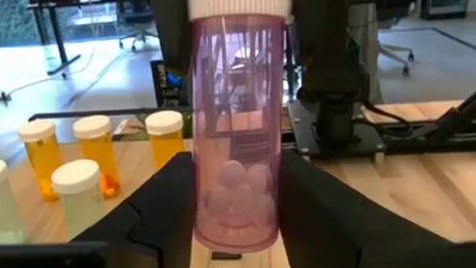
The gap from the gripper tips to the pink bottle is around 2.6 cm.
